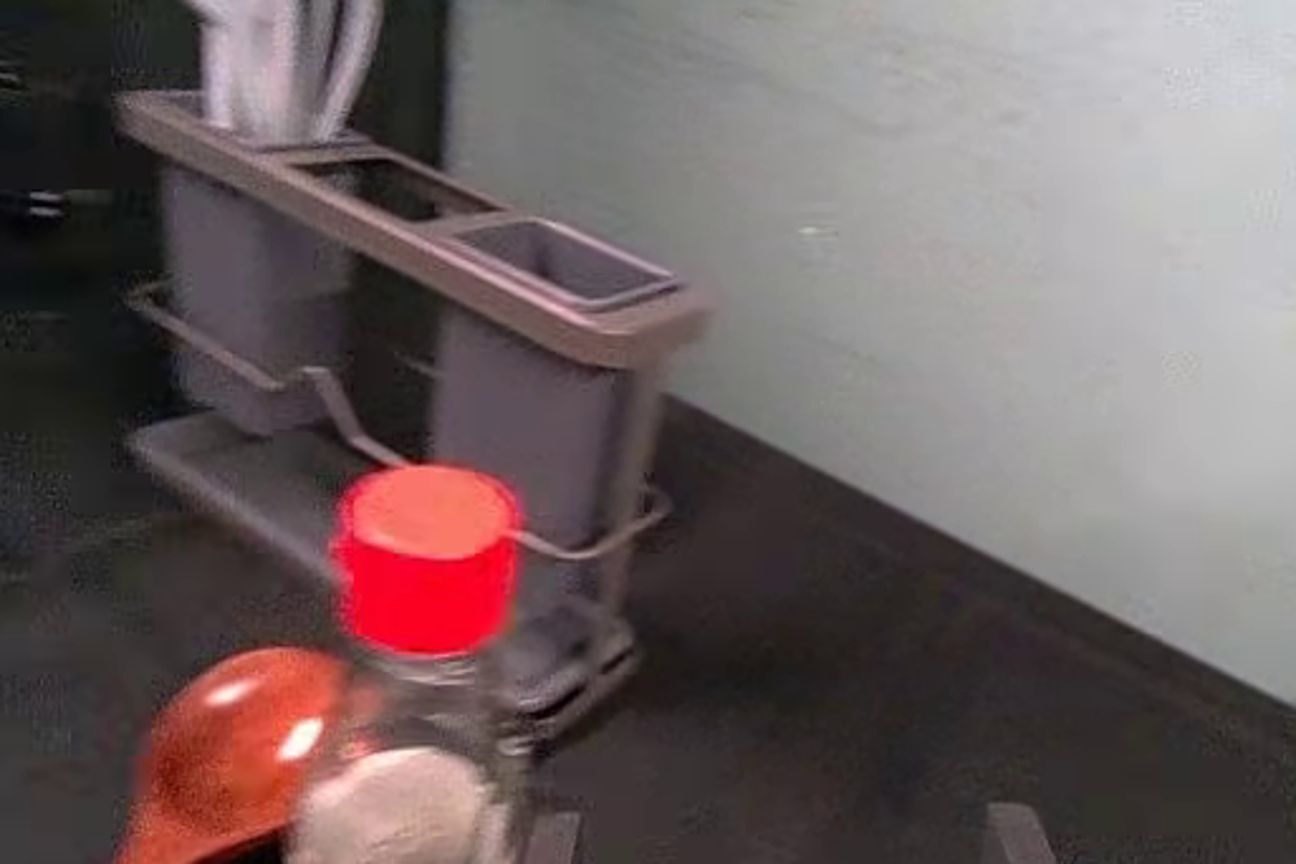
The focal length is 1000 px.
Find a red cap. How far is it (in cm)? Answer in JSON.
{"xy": [423, 546], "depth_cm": 16.0}
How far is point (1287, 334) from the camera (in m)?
0.695
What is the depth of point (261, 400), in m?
0.386
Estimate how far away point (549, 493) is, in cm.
32.5
